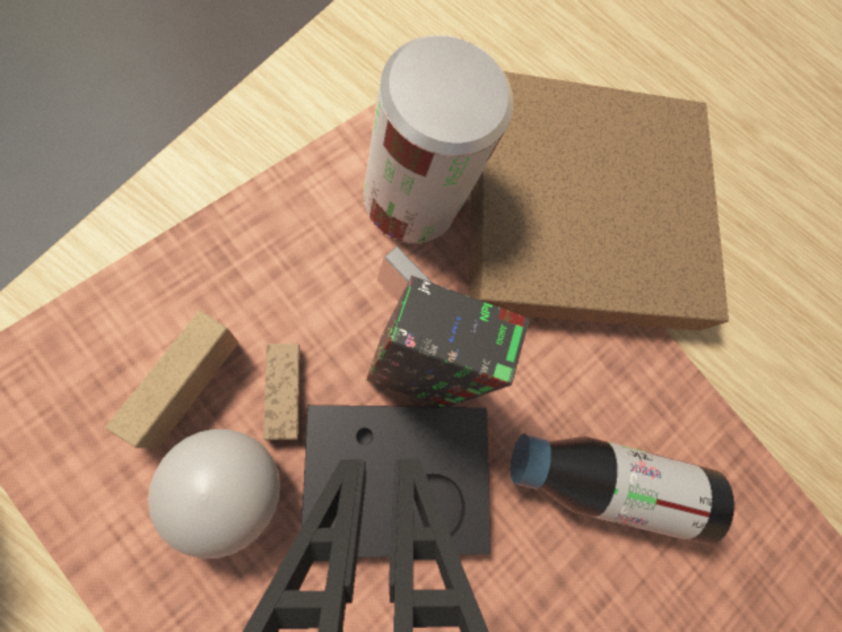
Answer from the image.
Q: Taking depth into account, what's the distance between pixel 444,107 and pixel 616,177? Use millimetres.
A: 170
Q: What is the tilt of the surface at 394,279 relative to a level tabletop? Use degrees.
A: 90
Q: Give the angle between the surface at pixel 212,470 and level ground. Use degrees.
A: 22
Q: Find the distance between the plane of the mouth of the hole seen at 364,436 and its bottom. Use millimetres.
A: 11
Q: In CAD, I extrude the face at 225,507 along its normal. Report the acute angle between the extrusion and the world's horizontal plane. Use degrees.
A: 69
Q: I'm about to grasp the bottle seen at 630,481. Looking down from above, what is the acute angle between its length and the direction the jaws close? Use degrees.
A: 14
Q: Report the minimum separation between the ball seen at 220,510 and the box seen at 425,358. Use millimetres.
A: 69
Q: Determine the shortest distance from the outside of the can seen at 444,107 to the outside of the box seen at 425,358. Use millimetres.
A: 65
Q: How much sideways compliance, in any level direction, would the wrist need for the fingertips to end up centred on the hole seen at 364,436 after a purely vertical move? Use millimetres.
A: 15
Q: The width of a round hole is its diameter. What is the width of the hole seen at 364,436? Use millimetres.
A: 10
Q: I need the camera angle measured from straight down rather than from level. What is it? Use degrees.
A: 17
